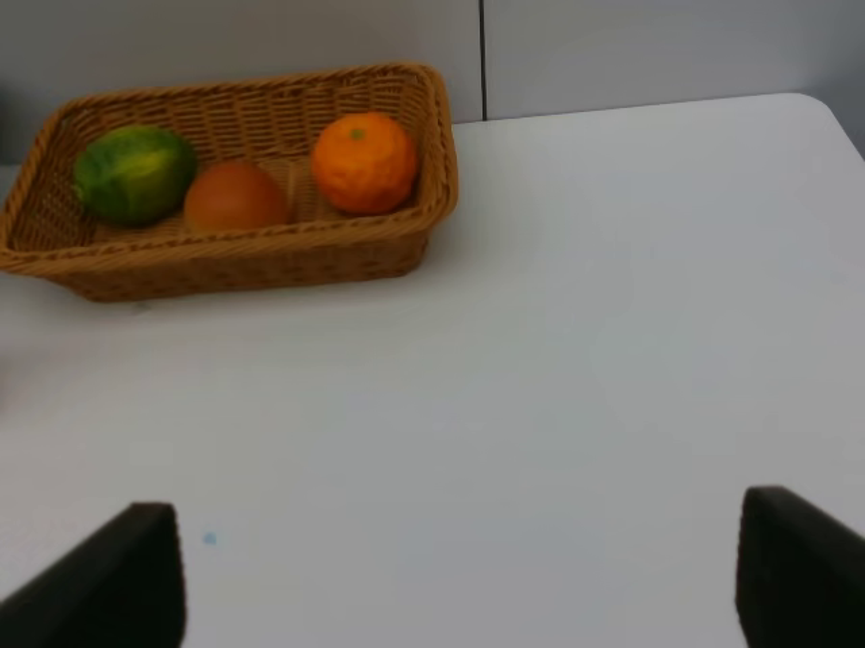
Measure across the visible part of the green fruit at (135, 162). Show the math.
Actual span ≈ 7.0 cm
Opposite edges: (135, 126), (135, 226)
Span in the image = 226 - 126 = 100 px
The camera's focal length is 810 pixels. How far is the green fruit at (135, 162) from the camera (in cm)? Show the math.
Depth = focal length · actual span / span in the image = 810 · 7.0 / 100 = 56.7 cm
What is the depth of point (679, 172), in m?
0.64
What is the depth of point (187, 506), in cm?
45.3
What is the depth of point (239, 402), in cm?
50.3
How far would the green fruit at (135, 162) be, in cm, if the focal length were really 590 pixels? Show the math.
Depth = focal length · actual span / span in the image = 590 · 7.0 / 100 = 41.3 cm
